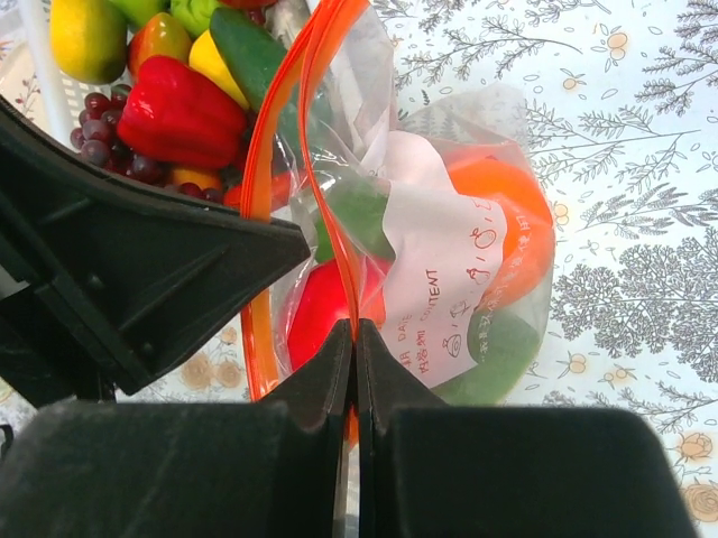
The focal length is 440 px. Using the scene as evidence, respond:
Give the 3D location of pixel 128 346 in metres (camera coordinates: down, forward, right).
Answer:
(0.024, 0.141, -0.074)

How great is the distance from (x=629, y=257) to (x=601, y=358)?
78mm

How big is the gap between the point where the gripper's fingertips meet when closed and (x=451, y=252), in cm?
6.2

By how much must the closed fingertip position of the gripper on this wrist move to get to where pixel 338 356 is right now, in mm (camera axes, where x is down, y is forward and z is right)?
(1, -43, -4)

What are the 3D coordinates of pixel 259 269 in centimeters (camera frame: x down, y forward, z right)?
(-0.2, 17.5, -3.9)

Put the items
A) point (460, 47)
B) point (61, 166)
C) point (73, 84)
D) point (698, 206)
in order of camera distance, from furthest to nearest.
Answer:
point (73, 84), point (460, 47), point (698, 206), point (61, 166)

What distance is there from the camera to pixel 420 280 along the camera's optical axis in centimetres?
17.5

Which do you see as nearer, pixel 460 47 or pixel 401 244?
pixel 401 244

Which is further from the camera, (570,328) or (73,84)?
(73,84)

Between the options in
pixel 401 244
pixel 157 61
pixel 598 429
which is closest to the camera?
pixel 598 429

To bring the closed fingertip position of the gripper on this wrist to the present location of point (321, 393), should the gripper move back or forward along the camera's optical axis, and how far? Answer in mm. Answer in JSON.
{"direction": "back", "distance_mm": 66}

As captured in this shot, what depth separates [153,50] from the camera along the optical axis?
36.5 cm

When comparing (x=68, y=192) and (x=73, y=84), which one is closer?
(x=68, y=192)

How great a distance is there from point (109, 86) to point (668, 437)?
21.50 inches

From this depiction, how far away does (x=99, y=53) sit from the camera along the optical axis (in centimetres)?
36.7

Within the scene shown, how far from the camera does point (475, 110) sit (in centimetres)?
36.0

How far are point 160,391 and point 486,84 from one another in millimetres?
442

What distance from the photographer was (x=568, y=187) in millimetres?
337

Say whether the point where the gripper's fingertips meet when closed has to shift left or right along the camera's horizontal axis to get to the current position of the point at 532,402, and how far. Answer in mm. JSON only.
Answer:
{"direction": "right", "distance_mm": 138}

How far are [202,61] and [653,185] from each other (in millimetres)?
360

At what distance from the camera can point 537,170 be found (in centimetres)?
34.3

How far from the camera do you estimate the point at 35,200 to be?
0.121 meters

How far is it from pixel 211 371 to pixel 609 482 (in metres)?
0.463

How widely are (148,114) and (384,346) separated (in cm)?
29.7

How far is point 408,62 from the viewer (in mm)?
378

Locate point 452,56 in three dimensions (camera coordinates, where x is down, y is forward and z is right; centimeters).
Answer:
(-18.2, 36.6, 7.8)

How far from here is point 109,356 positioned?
0.138m
